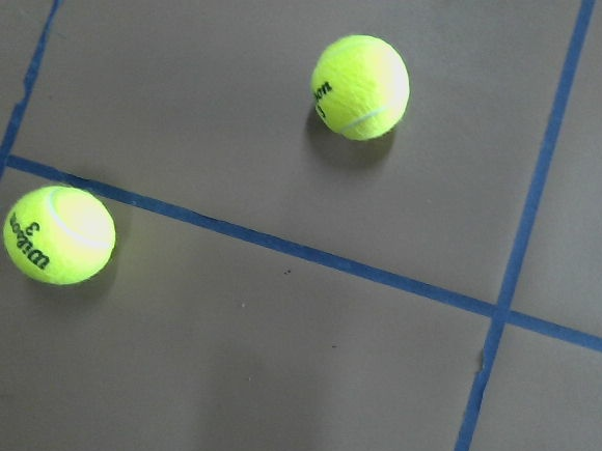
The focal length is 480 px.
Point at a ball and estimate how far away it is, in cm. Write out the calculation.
Pixel: (58, 232)
Endpoints: (59, 186), (59, 284)
Size in pixels = 284 − 186 = 98 px
Real size ≈ 6.7 cm
Depth = focal length × real size / size in pixels = 480 × 6.7 / 98 = 32.8 cm
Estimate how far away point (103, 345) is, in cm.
36.4
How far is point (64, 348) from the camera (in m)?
0.365
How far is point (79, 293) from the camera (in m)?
0.368
